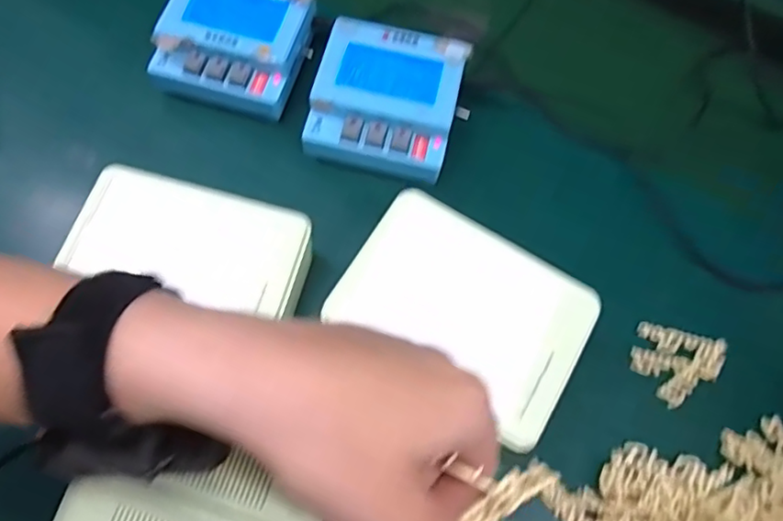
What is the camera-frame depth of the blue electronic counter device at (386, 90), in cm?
44.0
